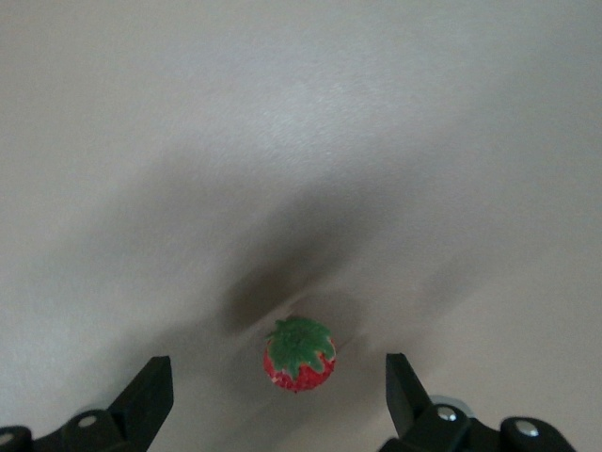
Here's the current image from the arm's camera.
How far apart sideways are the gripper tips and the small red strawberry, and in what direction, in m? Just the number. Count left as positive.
-0.009

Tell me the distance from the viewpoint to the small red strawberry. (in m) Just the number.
0.160

